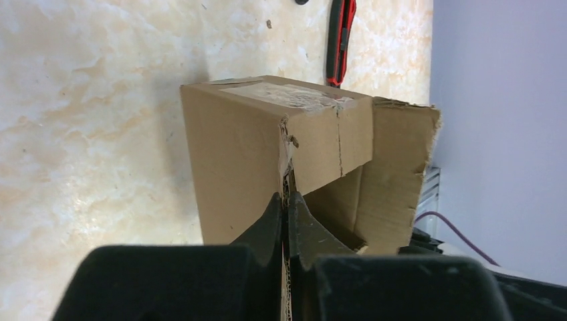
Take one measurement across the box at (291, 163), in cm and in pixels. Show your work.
Actual size ≈ 19.2 cm
Opposite edges: (190, 157), (424, 171)
Size in pixels = √((424 − 190)² + (171 − 157)²) = 234 px
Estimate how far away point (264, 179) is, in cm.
17.7
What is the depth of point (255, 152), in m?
0.179
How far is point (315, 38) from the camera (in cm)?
41.9
